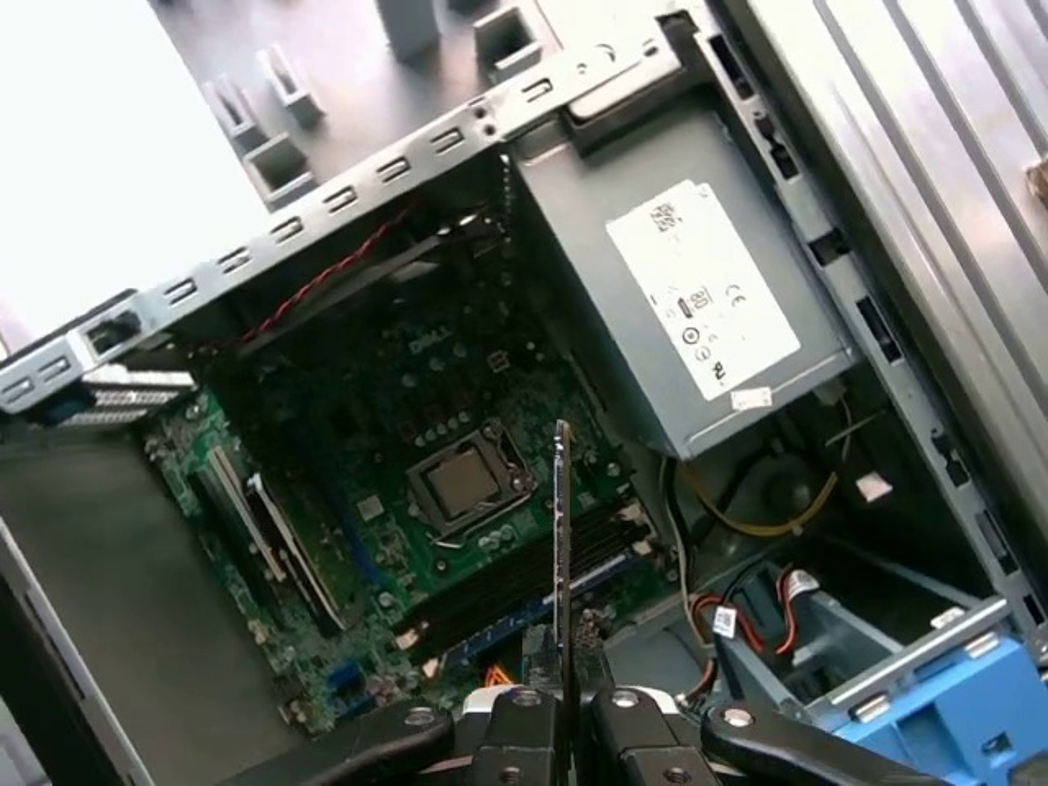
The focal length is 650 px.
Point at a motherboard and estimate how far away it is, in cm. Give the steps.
Pixel: (357, 467)
Opposite edges: (225, 584), (595, 410)
Span in the image = √((595 − 225)² + (584 − 410)²) = 409 px
Physical span ≈ 24.5 cm
Depth = focal length × physical span / span in the image = 650 × 24.5 / 409 = 38.9 cm
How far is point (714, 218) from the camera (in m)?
0.248
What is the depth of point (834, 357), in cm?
24.9
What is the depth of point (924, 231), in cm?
40.5
